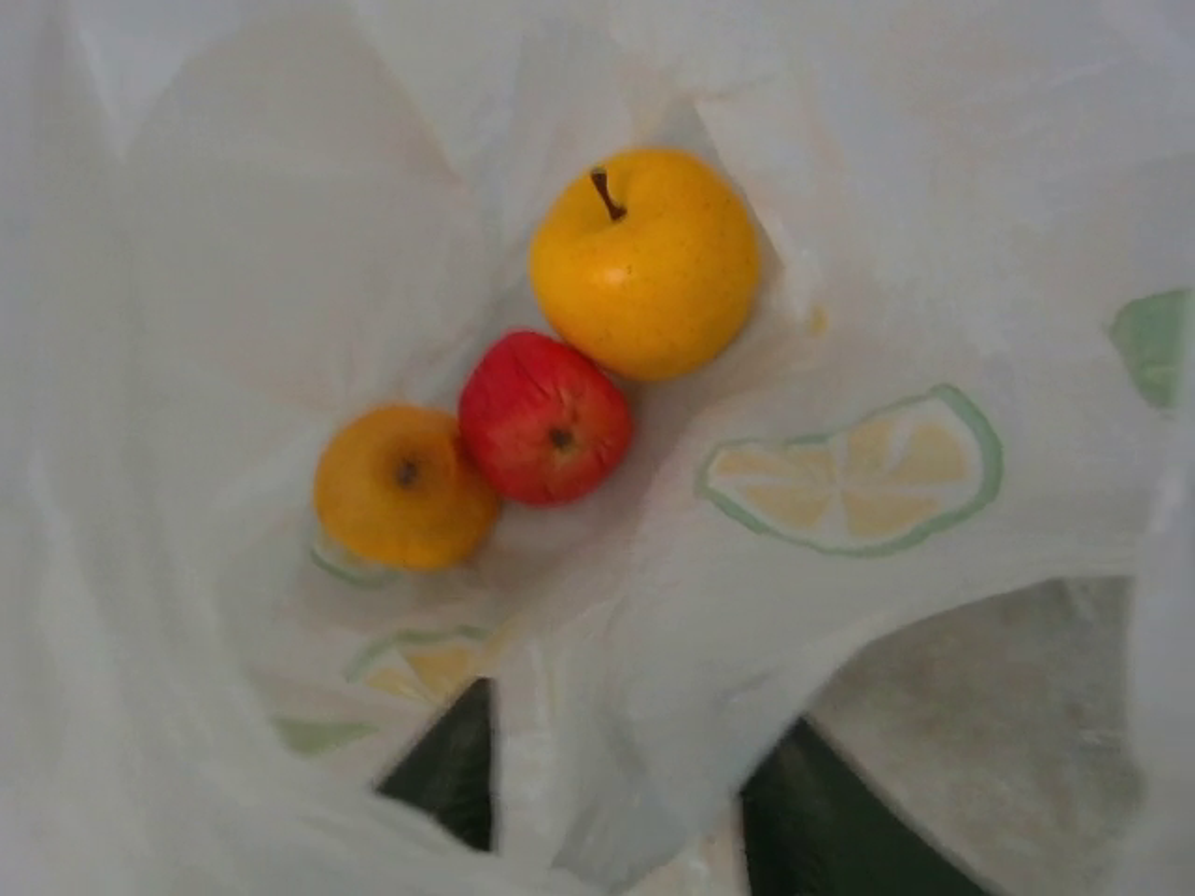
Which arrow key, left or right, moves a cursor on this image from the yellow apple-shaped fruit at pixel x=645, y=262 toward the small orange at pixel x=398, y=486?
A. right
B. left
B. left

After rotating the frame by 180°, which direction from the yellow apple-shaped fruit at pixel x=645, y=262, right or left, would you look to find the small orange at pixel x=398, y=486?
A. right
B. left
A. right

